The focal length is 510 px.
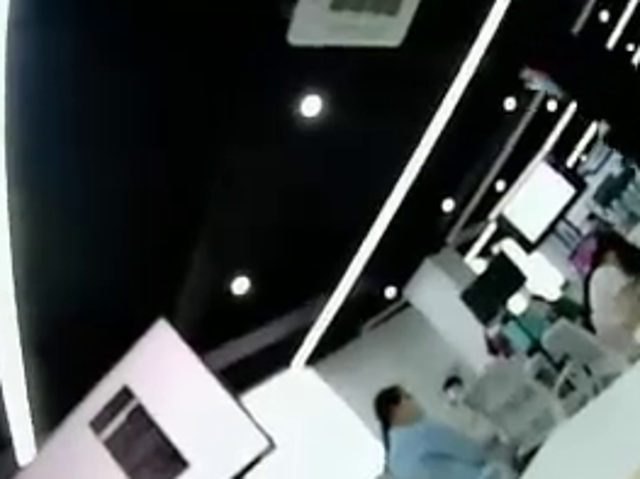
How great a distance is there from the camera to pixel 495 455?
212.5 centimetres

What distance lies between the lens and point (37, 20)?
5.272 feet

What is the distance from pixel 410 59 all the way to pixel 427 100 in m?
0.589

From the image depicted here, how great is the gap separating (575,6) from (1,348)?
239.88 inches

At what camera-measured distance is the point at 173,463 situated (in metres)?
0.909

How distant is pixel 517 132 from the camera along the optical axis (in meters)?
5.681

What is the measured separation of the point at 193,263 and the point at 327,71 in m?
1.529

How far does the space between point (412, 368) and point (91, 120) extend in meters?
5.045

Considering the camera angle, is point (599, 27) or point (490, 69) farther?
point (599, 27)

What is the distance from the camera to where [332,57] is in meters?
2.943

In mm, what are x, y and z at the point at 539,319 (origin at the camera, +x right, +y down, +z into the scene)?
(1743, 536, 3787)

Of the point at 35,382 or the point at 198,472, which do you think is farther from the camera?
the point at 35,382

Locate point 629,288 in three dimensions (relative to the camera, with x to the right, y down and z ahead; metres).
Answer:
(1.538, 0.137, 2.221)

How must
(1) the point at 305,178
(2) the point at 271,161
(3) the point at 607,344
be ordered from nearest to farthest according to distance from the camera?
1. (3) the point at 607,344
2. (2) the point at 271,161
3. (1) the point at 305,178

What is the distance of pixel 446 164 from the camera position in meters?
5.550

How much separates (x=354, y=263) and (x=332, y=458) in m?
2.124

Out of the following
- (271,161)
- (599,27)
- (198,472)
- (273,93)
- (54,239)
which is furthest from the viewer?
(599,27)

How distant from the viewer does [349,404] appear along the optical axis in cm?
579.2

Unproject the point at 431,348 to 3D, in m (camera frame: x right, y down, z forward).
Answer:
(1.440, 1.322, 6.338)

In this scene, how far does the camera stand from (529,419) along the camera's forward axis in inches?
96.81

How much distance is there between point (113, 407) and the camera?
0.962m

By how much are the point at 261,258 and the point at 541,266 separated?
9.236ft

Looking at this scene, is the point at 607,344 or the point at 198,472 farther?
the point at 607,344
